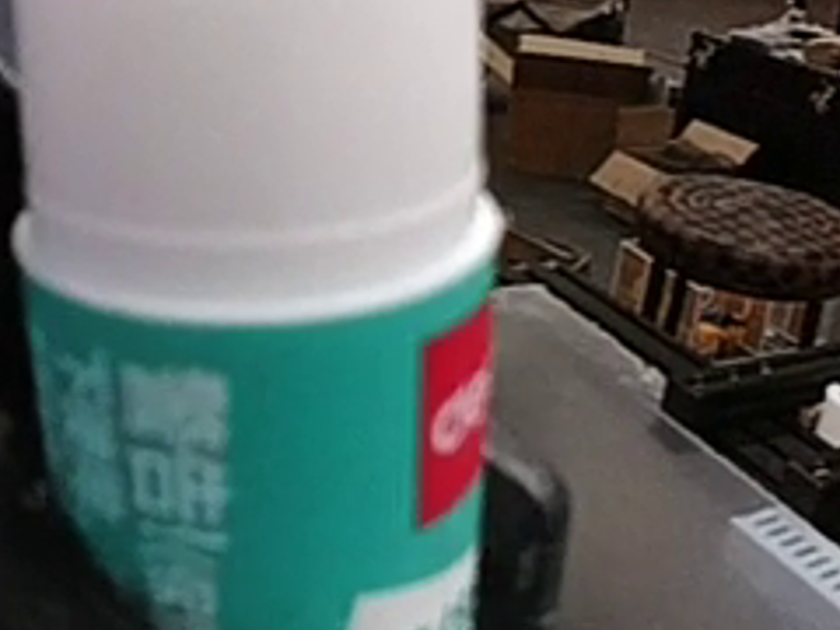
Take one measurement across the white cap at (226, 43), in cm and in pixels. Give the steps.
True span ≈ 2.1 cm
Opposite edges: (20, 39), (478, 50)
Span in pixels = √((478 − 20)² + (50 − 39)²) = 458 px
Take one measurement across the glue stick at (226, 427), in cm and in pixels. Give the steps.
True span ≈ 2.1 cm
Opposite edges: (48, 432), (485, 421)
Span in pixels = √((485 − 48)² + (432 − 421)²) = 437 px
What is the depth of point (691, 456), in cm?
67.2
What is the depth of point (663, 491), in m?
0.635
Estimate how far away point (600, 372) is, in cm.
77.0
